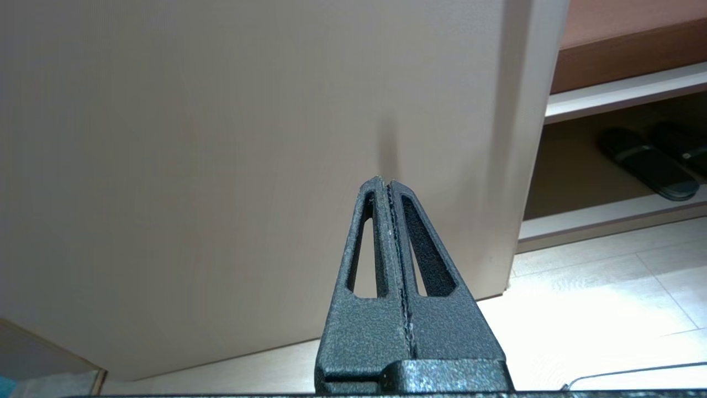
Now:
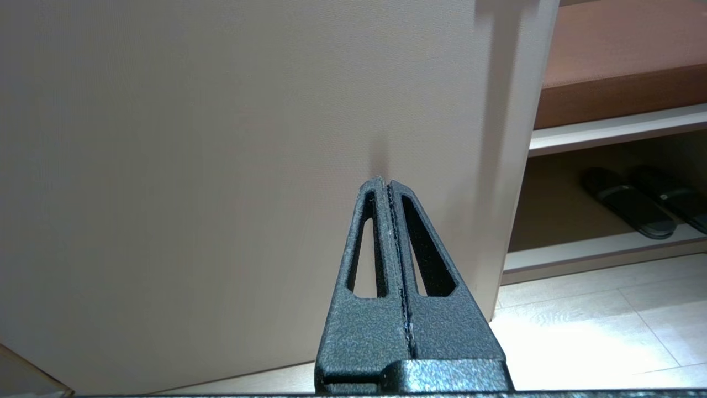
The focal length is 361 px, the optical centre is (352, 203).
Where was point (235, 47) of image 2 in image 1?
[229, 33]
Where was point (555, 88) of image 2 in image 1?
[573, 48]
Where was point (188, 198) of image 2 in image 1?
[195, 189]
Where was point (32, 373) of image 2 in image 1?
[67, 356]
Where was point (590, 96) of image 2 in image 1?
[610, 55]
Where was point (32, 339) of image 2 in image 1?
[62, 327]
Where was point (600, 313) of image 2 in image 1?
[616, 278]
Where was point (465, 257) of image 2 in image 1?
[478, 231]
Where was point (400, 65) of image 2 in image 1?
[405, 40]
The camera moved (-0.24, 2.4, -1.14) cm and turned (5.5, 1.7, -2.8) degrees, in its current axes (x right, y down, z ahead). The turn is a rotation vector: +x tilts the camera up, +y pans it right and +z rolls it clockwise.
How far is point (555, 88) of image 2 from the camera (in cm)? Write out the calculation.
Same point in image 1: (573, 48)
Lens distortion: small
Corrected for the turn = (573, 48) rotated by (-5.5, -1.7, 2.8) degrees = (558, 100)
Disparity in y = 100 - 88 = 12 px
Pixels from centre = 100 - 203 = -103 px
Depth = (focal length × move down - pixels from centre × move ahead) / disparity = (361 × 2.4 - (-103) × (-1.14)) / 12 = (866.4 - 117.42) / 12 = 748.98 / 12 = 62.4 cm
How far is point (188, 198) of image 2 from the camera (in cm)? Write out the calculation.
Same point in image 1: (195, 189)
Lens distortion: small
Corrected for the turn = (195, 189) rotated by (-5.5, -1.7, 2.8) degrees = (182, 216)
Disparity in y = 216 - 198 = 18 px
Pixels from centre = 216 - 203 = 13 px
Depth = (focal length × move down - pixels from centre × move ahead) / disparity = (361 × 2.4 - 13 × (-1.14)) / 18 = (866.4 - (-14.82)) / 18 = 881.22 / 18 = 49.0 cm
